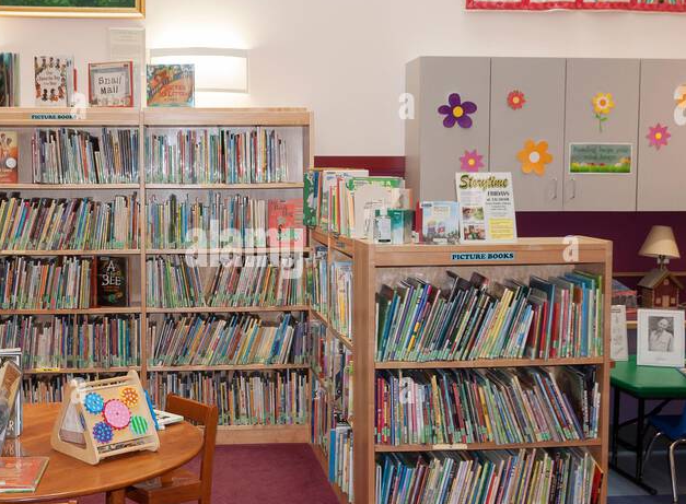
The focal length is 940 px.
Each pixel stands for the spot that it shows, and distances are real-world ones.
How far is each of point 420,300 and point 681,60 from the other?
3292mm

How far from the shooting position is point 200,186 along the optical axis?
19.9 ft

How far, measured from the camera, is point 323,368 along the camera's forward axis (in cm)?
568

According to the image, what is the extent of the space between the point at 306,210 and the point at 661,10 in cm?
296

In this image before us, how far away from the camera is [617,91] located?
21.3 feet

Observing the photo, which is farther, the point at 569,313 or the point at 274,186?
the point at 274,186

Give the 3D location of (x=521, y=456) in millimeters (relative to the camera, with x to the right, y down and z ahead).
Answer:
(810, 942, 4372)

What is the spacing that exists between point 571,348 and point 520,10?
3271mm

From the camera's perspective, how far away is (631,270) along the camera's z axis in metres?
6.93

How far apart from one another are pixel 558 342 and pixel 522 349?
0.54 ft

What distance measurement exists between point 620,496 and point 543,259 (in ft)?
5.87

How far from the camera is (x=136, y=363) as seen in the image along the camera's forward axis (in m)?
6.01

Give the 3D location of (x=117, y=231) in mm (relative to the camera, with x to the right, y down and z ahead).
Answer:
(-1455, -134, 5945)

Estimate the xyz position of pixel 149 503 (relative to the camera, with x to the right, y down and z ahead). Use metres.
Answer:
(-0.86, 1.12, 4.07)

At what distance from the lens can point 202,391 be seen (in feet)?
19.9

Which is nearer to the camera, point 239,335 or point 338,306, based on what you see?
point 338,306

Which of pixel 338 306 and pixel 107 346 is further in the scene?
pixel 107 346

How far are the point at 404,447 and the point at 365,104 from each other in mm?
3043

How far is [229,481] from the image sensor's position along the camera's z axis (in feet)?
17.6

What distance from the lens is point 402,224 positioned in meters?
4.34

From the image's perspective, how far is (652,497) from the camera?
5302 mm
